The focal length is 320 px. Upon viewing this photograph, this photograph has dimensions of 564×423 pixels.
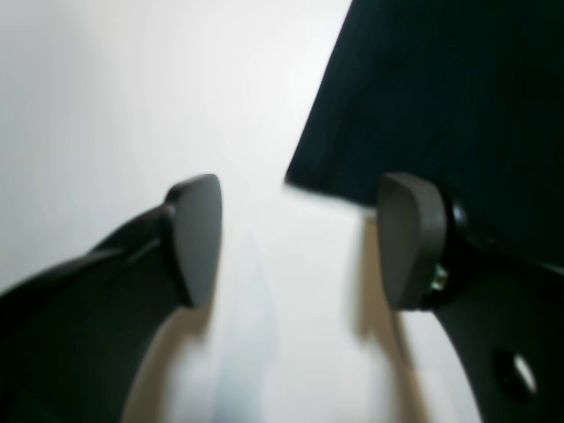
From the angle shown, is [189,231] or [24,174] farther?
[24,174]

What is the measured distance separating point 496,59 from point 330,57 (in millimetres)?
71

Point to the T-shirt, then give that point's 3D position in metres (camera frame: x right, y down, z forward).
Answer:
[479, 87], at (0.084, -0.053, 0.130)

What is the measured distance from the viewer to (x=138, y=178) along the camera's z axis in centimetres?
15.0

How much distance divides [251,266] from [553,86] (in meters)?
0.147

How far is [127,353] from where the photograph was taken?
0.071m

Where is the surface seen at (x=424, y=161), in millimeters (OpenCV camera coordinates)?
(59, -21, 129)

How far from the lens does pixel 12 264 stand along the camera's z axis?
6.10 inches

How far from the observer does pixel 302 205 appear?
135 millimetres

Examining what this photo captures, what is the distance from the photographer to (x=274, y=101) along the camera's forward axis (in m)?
0.144

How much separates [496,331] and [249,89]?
13.1 cm

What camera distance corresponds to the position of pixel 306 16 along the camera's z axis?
14.7 cm

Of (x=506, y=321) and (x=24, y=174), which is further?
(x=24, y=174)

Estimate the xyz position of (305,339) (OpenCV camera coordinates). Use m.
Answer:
(0.009, 0.051, 0.126)

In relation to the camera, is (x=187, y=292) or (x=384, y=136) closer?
(x=187, y=292)

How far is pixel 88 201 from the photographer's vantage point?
0.501 feet

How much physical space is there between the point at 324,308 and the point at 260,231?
0.041 metres

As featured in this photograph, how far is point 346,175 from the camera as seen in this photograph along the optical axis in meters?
0.133
